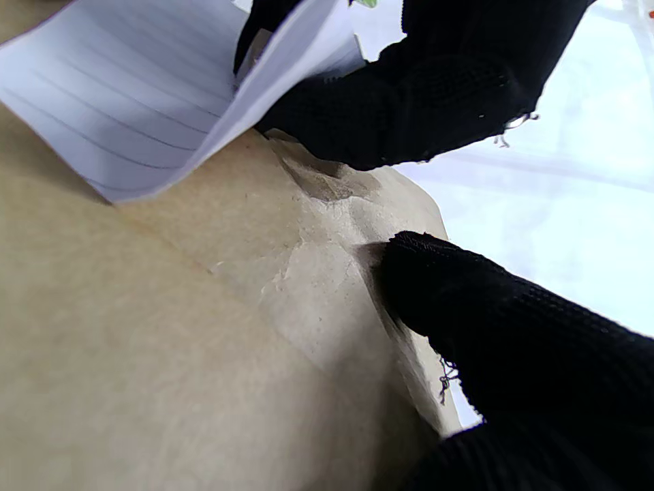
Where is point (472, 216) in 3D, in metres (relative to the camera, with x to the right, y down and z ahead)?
(0.230, -0.046, 0.590)

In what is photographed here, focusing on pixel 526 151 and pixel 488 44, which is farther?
pixel 526 151

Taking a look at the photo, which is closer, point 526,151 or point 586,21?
point 526,151

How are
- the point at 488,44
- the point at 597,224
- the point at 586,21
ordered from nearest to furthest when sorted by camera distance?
the point at 488,44 < the point at 597,224 < the point at 586,21

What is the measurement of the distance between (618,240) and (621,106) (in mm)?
318

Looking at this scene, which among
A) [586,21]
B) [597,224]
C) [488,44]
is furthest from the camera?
[586,21]

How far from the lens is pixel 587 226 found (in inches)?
24.60

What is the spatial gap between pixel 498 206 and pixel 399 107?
1.896 feet

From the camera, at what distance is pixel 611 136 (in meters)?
0.714

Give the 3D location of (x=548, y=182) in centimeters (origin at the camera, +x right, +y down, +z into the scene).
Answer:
(38.3, -10.9, 64.3)

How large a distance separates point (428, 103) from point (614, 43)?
103.8 centimetres

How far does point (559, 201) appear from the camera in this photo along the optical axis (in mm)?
632

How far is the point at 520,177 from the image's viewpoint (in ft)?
2.090

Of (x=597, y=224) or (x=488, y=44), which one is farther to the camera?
(x=597, y=224)

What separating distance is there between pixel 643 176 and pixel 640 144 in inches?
3.05

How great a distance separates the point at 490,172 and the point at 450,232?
147 mm

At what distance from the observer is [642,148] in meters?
0.718

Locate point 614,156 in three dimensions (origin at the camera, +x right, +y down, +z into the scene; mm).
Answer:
(541, -167, 696)

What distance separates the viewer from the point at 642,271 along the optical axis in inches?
24.12

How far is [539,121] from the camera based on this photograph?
69.4cm

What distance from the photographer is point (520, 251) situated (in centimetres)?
58.1

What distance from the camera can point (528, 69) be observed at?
0.090 meters

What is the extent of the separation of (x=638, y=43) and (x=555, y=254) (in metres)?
0.637
